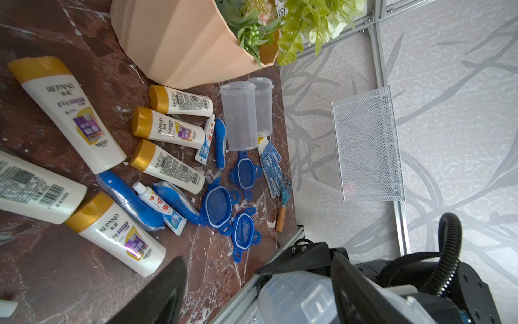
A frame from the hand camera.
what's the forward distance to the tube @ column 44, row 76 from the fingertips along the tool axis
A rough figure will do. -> Approx. 14 centimeters.
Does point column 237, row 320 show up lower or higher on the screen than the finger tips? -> In the photo, point column 237, row 320 appears lower than the finger tips.
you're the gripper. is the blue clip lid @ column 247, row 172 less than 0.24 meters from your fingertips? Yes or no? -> no
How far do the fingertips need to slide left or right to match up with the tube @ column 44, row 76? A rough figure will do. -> 21 centimeters to the left, approximately.
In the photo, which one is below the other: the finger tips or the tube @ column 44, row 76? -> In the photo, the finger tips are below the tube @ column 44, row 76.
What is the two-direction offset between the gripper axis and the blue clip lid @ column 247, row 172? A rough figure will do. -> Move 3 centimeters to the left and 17 centimeters down.
